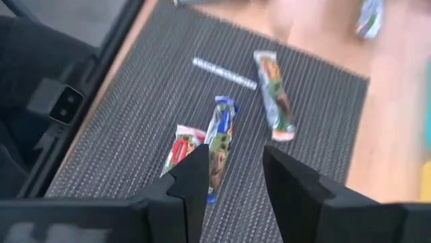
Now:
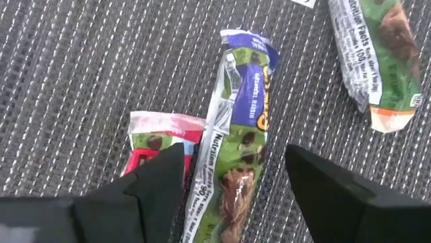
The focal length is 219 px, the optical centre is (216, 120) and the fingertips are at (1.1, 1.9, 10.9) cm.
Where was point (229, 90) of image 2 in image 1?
[217, 120]
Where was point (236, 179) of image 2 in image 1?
[217, 154]
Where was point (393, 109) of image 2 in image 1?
[281, 131]
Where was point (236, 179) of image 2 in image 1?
[217, 155]
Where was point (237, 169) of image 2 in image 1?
[218, 151]
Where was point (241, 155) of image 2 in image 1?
[220, 145]
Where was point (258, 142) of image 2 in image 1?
[227, 140]
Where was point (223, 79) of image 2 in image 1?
[215, 115]
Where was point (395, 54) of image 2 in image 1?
[283, 110]
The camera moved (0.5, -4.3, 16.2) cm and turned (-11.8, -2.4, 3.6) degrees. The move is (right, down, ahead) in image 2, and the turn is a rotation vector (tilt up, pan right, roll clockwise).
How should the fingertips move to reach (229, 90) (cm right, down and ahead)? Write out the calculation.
Same point in image 1: (217, 120)
Lens distortion: small, but the parallax is too slight for a reliable depth
Depth by eye ≈ 10.3 cm
Right of the camera = (x - centre x) * depth / focal length = (229 - 216) * 10.3 / 219 = 0.6 cm
Down from the camera = (y - centre y) * depth / focal length = (90 - 120) * 10.3 / 219 = -1.4 cm
From the fingertips = (right, down, depth) - fingertips = (0.6, -1.4, 10.3) - (1.1, 1.9, 10.9) = (-0.5, -3.3, -0.6) cm
Between the fingers? no
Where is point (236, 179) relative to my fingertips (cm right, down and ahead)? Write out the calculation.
Same point in image 1: (217, 154)
Lens distortion: small
Corrected for the turn = (217, 154) rotated by (11.8, 2.4, -3.6) degrees = (227, 108)
Shift in y = 108 - 179 = -71 px
Pixels from centre = 108 - 120 = -12 px
Depth = (focal length * move down - pixels from centre * move ahead) / shift = (219 * (-4.3) - (-12) * 16.2) / (-71) = (-941.7 - (-194.4)) / (-71) = -747.3 / (-71) = 10.5 cm
Right of the camera = (x - centre x) * depth / focal length = (236 - 216) * 10.5 / 219 = 1.0 cm
Down from the camera = (y - centre y) * depth / focal length = (179 - 120) * 10.5 / 219 = 2.8 cm
From the fingertips = (right, down, depth) - fingertips = (1.0, 2.8, 10.5) - (1.1, 1.9, 10.9) = (-0.1, 0.9, -0.4) cm
Between the fingers? yes
